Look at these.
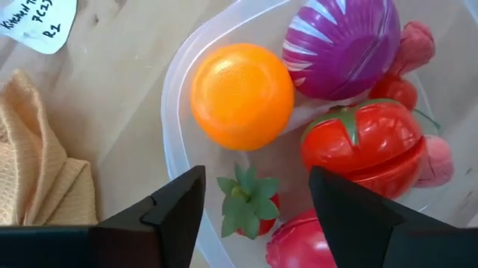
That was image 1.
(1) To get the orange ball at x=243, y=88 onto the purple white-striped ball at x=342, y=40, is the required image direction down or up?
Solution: up
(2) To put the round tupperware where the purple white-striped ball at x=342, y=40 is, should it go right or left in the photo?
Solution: right
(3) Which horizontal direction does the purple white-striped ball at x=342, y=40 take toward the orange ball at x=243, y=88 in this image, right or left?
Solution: left
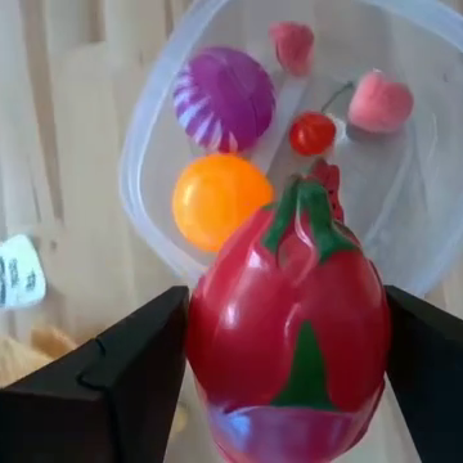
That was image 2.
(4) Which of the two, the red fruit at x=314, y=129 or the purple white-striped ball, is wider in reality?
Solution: the purple white-striped ball
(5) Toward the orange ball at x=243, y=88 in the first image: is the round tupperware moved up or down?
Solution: down
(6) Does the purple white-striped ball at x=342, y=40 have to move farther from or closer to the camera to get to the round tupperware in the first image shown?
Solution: farther
